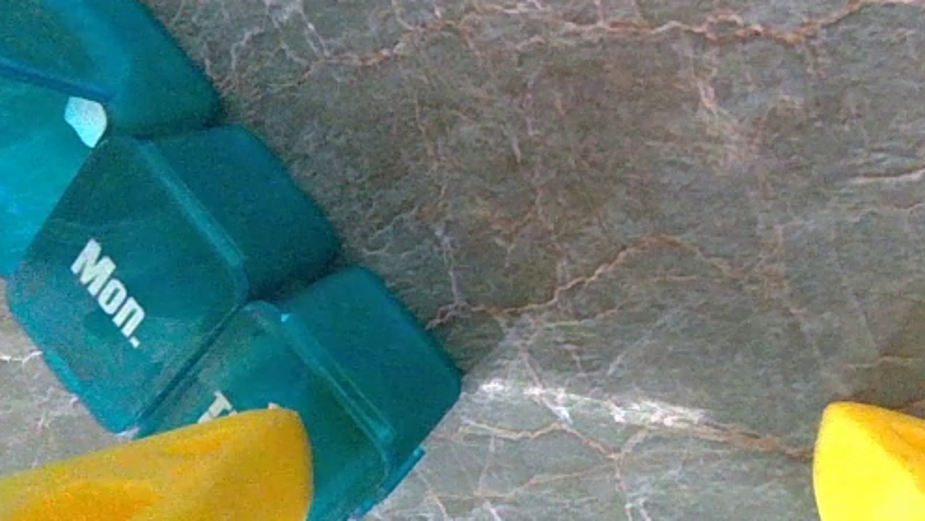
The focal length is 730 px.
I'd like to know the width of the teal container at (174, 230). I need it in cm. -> Something like 2.9 centimeters.
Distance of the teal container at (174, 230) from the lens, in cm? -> Maybe 9.3 centimeters.
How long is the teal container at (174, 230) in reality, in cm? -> Around 4.2 centimeters long.
